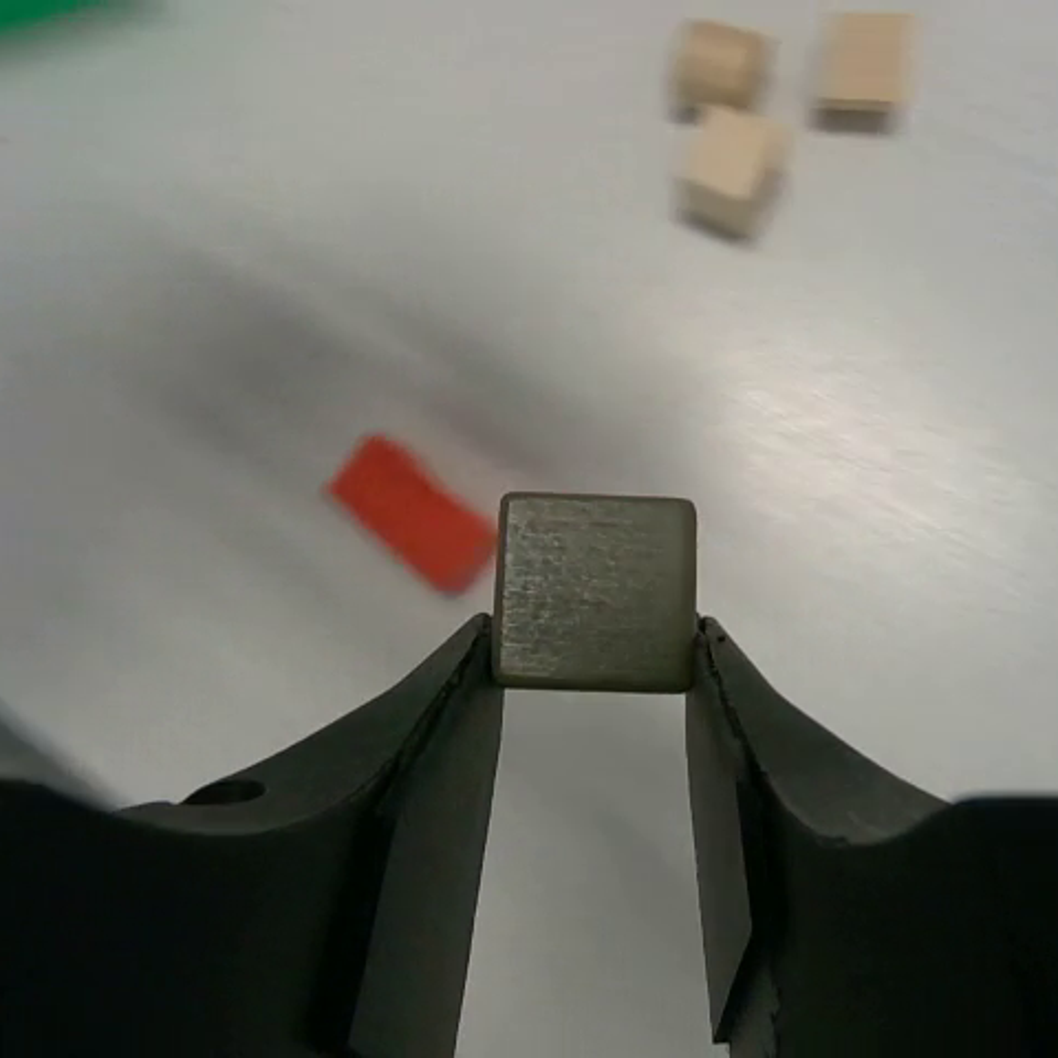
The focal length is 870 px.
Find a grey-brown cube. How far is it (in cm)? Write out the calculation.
Location: (596, 578)
Endpoints: (496, 589), (694, 596)
Span in pixels = √((694 - 496)² + (596 - 589)²) = 198 px
True span ≈ 3.0 cm
Depth = focal length × true span / span in pixels = 870 × 3.0 / 198 = 13.2 cm
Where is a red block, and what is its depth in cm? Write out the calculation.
Location: (384, 486)
Endpoints: (350, 458), (480, 570)
Span in pixels = √((480 - 350)² + (570 - 458)²) = 172 px
True span ≈ 6.3 cm
Depth = focal length × true span / span in pixels = 870 × 6.3 / 172 = 31.9 cm
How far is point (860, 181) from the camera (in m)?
0.322
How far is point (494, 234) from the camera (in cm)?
34.5
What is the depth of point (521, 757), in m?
0.326
